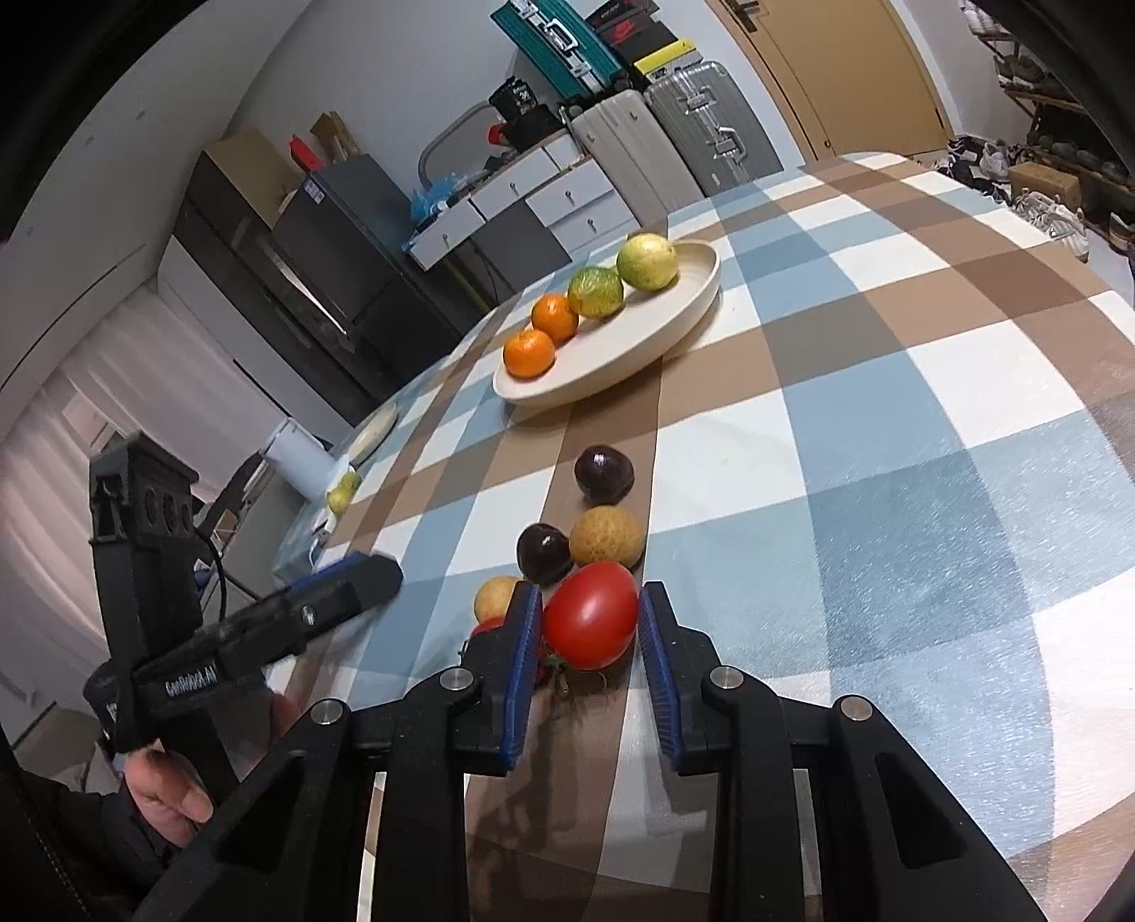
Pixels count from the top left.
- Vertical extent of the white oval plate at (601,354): 1.1 inches
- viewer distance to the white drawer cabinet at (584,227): 62.7 inches
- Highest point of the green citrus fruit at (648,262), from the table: 1.9 inches
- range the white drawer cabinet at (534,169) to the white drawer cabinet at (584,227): 13.5 inches
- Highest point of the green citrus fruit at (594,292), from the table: 1.8 inches
